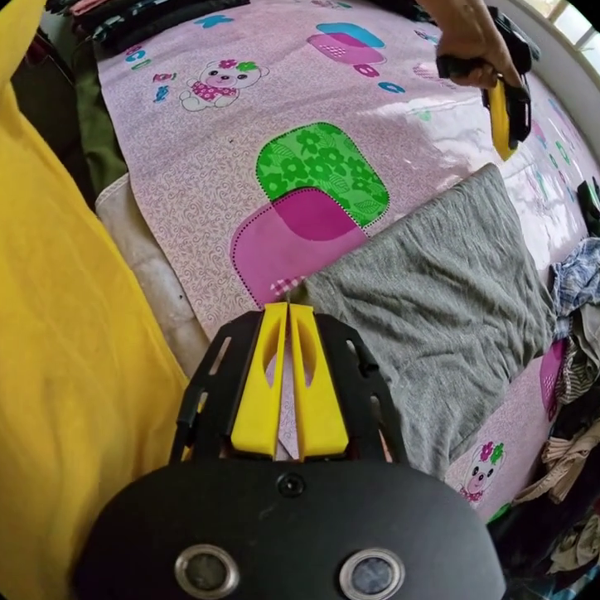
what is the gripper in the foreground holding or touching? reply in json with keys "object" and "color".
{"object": "corner of a piece of fabric", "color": "gray"}
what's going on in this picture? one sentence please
a black and yellow gripper is at the edge of a gray piece of fabric on a pink printed sheet, with a hand holding another gripper at the top right and piles of clothes around the sides.
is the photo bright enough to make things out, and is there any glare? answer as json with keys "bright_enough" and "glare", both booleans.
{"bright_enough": true, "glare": true}
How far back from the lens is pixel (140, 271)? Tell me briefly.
The camera is 20.4 centimeters from pixel (140, 271).
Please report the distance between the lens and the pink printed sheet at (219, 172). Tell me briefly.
Its depth is about 21.7 centimeters.
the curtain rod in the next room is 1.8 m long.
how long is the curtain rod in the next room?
1.8 m
